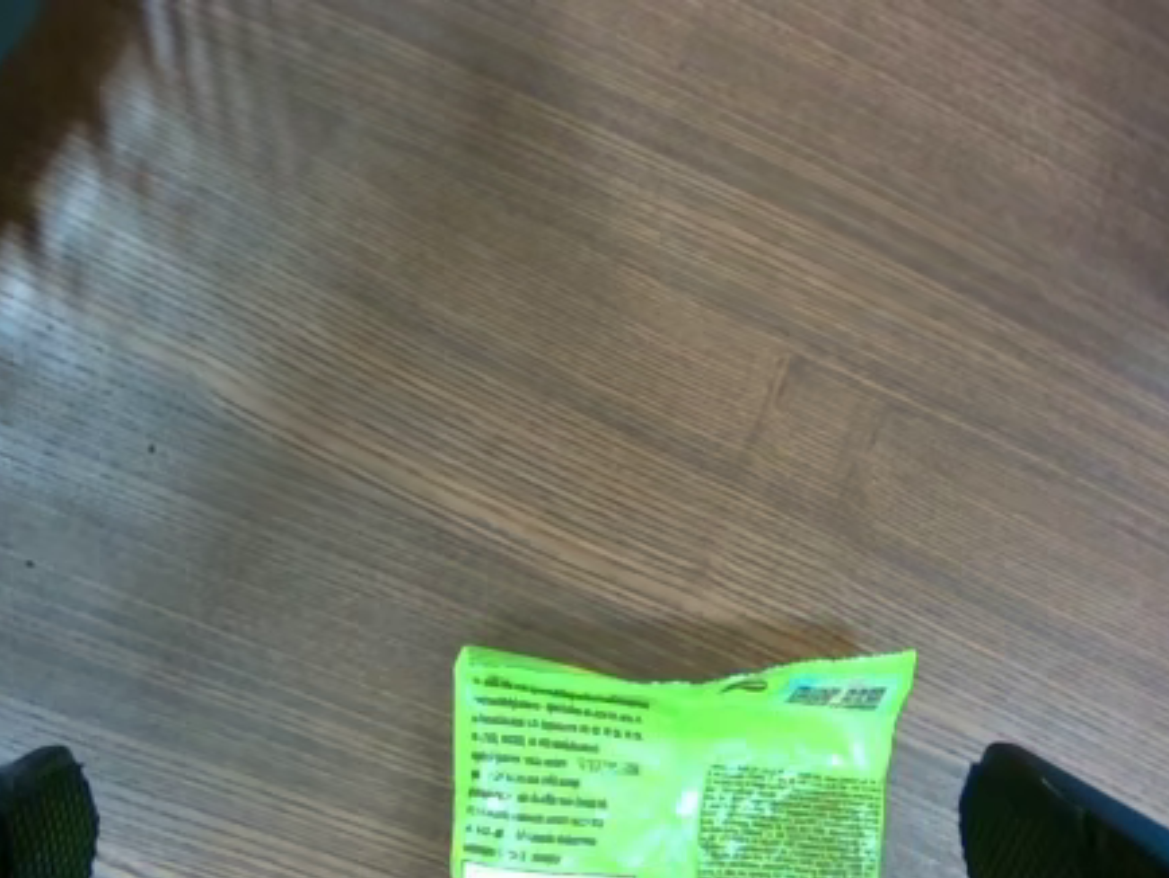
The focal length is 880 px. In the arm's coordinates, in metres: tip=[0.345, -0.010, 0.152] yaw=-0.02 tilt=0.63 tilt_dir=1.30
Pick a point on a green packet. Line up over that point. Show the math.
Green packet: at (672, 803)
Going straight down, the gripper lands at: (429, 683)
Offset right in the image ≈ 0.066 m
Offset up in the image ≈ -0.032 m
Image right, in the arm's axes = (cos(yaw), sin(yaw)) = (cos(-0.02), sin(-0.02)) = (1.000, -0.020)
Image up, in the arm's axes = (-sin(yaw), cos(yaw)) = (0.020, 1.000)
Move = offset right · image right + offset up · image up = 0.066 · (1.000, -0.020) + (-0.032) · (0.020, 1.000) = (0.065, -0.033) m
Goal = tip + move = (0.345, -0.010) + (0.065, -0.033) = (0.410, -0.043) m
Length of the move = √(0.065² + (-0.033)²) = 0.073 m
Lined up already (within 0.02 m)? 0.073 ≥ 0.02, so no
